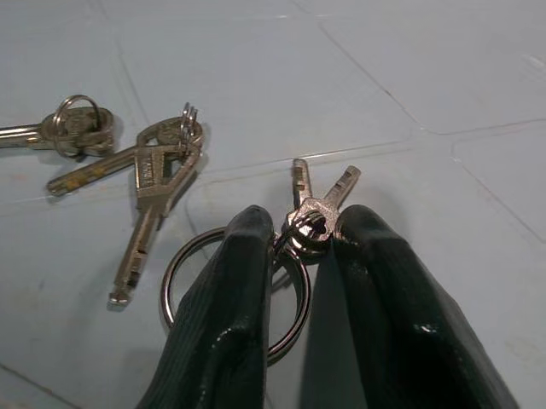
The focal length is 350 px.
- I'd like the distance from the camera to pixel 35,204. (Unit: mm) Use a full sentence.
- Relative to the camera, pixel 35,204 sits at a depth of 103 mm.
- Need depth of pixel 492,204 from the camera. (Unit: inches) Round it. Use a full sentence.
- From the lens, pixel 492,204 is about 5 in away.
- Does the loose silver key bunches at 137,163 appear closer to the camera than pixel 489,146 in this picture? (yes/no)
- Yes.
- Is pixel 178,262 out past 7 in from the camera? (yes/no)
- No.
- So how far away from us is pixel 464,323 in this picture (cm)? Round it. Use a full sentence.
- Pixel 464,323 lies at roughly 6 cm from the camera.
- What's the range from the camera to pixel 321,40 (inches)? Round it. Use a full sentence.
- From where the picture was taken, pixel 321,40 is about 7 in away.
